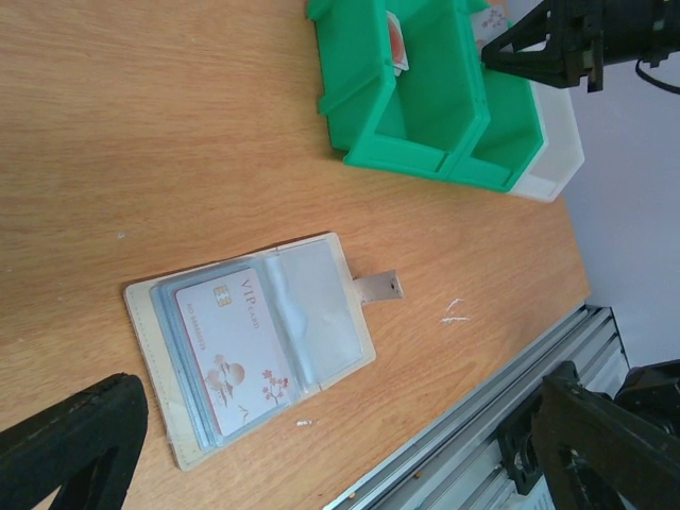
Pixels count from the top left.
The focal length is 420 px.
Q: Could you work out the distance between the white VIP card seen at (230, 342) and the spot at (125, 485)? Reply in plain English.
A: 15.7 centimeters or so.
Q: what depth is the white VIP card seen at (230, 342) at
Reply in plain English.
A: 24.2 centimeters.
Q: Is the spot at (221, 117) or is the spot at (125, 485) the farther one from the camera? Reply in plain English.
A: My answer is the spot at (221, 117).
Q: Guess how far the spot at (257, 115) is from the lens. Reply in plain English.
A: I'd estimate 30.2 centimeters.
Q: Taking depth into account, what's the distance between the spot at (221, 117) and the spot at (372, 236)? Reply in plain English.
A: About 15.2 centimeters apart.
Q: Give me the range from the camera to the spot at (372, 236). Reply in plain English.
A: Estimated at 35.4 centimeters.
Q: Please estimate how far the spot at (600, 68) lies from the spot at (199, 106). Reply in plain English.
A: About 33.0 centimeters.
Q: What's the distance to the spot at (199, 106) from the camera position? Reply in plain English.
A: Roughly 27.4 centimeters.
